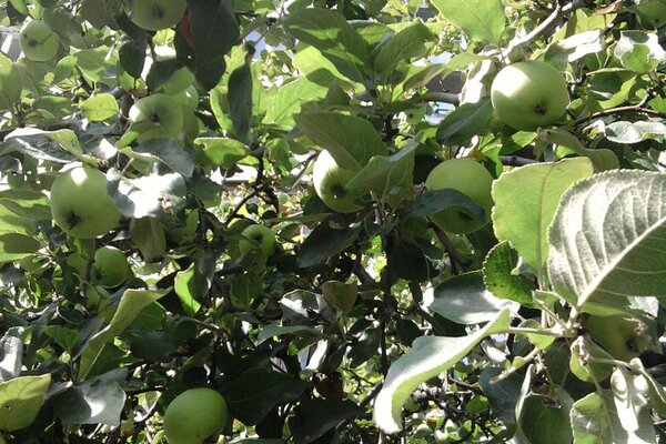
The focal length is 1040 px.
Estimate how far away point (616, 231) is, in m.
0.60
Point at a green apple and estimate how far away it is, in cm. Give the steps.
Location: (528, 94)
Opposite edges: (491, 96), (567, 94)
Apparent size = sqrt((567 - 491)^2 + (96 - 94)^2) = 76 px
Physical size ≈ 6.4 cm
Depth = focal length * physical size / apparent size = 1040 * 6.4 / 76 = 87.6 cm
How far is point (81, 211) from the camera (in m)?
0.87
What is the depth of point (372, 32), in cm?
93.6
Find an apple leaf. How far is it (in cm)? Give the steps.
Location: (425, 369)
Opposite edges: (373, 413), (507, 310)
Apparent size = sqrt((507 - 373)^2 + (413 - 310)^2) = 169 px
Physical size ≈ 9.7 cm
Depth = focal length * physical size / apparent size = 1040 * 9.7 / 169 = 59.7 cm
